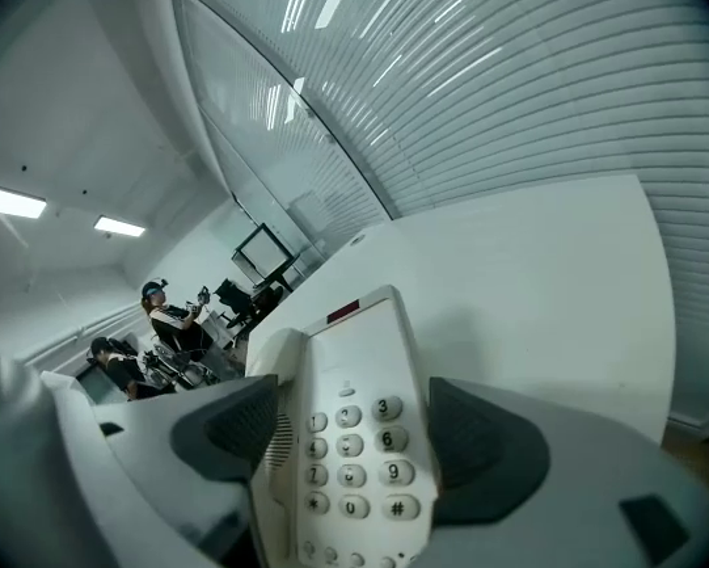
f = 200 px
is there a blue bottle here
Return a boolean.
false

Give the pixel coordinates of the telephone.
359,453

